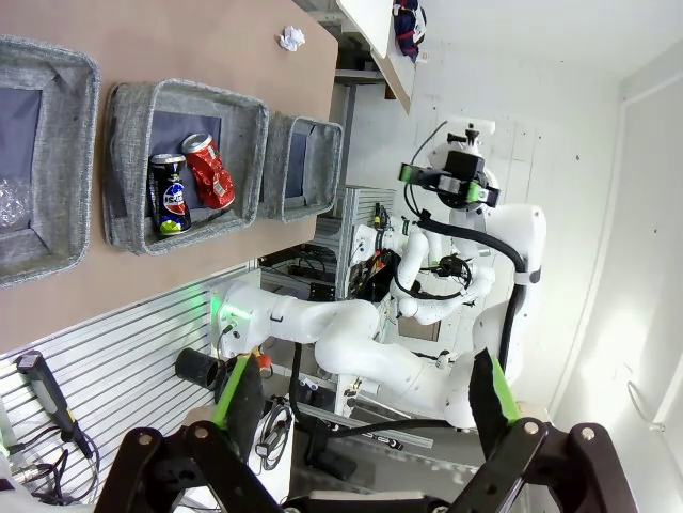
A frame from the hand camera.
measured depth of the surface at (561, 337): 319 centimetres
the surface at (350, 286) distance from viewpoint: 217 centimetres
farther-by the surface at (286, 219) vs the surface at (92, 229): 36 centimetres
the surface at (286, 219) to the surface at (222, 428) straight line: 71 centimetres
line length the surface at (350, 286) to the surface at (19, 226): 190 centimetres
